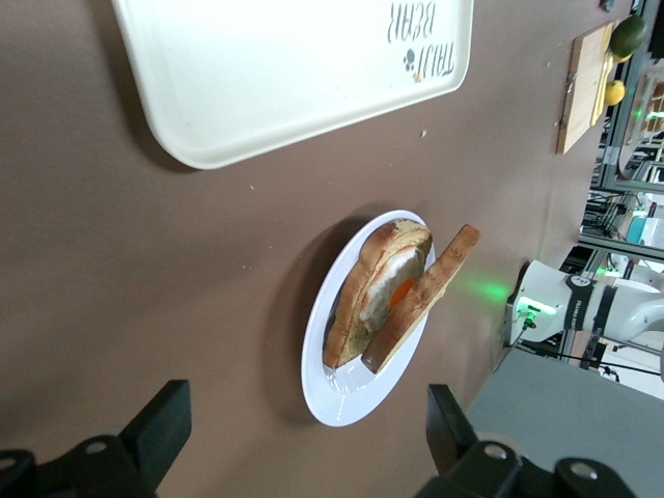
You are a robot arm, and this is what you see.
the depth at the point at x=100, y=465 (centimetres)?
10.0 cm

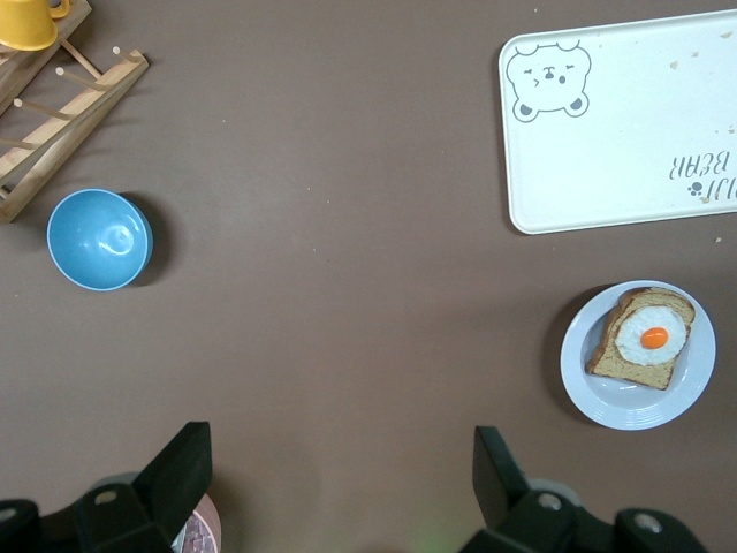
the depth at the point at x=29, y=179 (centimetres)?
60.9 cm

